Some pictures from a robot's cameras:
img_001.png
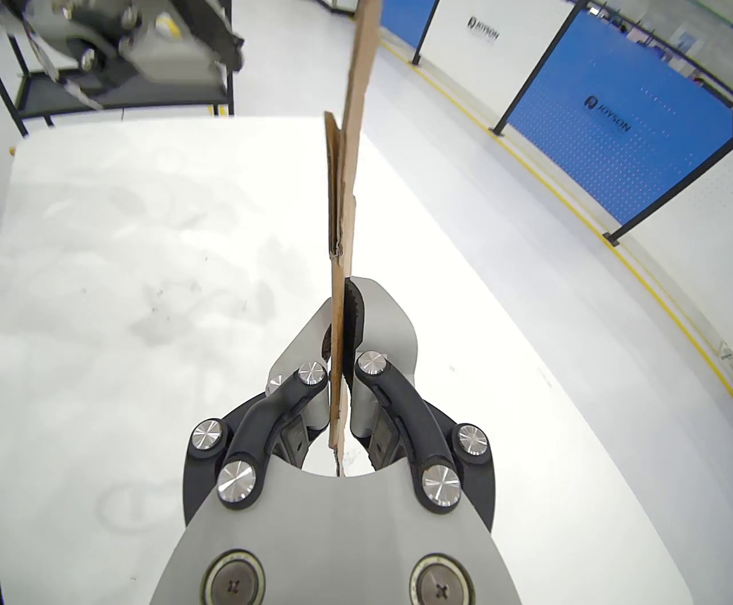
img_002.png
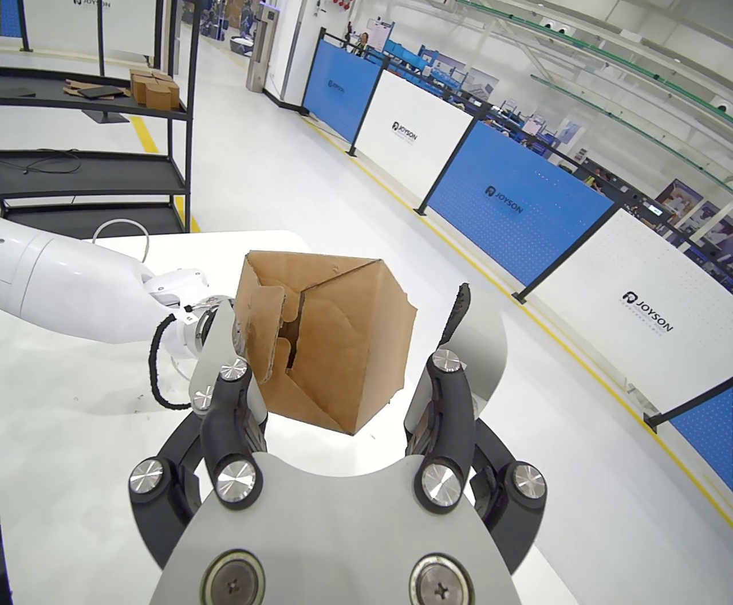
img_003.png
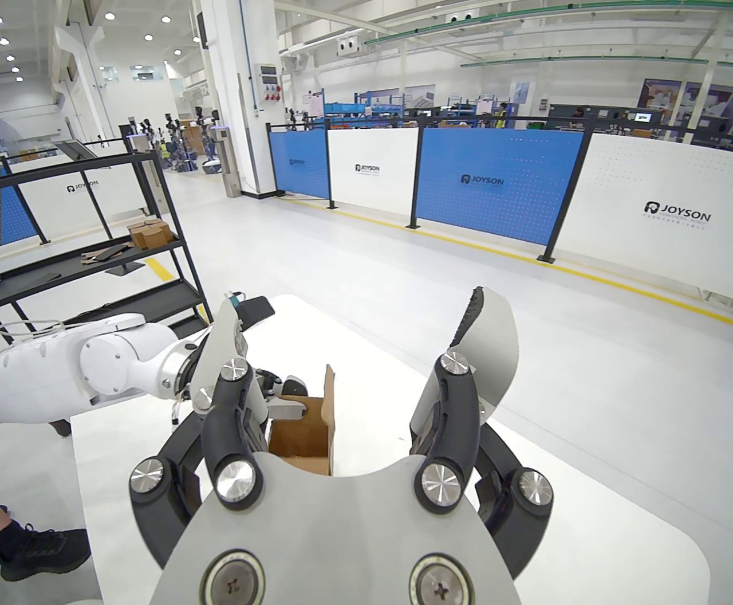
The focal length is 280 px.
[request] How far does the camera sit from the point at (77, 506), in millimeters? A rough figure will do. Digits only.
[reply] 924
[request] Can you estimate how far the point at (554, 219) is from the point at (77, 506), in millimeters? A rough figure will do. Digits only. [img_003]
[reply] 3313
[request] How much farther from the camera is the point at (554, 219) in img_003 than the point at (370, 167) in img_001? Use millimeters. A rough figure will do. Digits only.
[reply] 1661
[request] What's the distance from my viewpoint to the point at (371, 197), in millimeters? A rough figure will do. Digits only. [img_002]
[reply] 2724
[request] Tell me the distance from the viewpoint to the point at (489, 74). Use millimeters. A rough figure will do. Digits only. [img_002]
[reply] 3665
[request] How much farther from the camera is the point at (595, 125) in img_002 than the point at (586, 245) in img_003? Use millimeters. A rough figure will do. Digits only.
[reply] 1019
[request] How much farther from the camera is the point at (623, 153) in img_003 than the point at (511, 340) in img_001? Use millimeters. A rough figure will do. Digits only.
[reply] 1328
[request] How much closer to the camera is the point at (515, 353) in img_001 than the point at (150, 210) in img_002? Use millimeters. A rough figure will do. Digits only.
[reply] 960
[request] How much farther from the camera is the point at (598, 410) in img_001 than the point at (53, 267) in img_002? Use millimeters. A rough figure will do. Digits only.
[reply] 898
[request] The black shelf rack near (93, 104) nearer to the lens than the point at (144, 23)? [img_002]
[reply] Yes
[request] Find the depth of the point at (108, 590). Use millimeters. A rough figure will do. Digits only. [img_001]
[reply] 179
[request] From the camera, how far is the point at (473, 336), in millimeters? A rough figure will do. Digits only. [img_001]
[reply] 374
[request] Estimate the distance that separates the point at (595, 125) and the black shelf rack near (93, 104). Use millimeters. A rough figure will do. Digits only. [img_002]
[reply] 4865
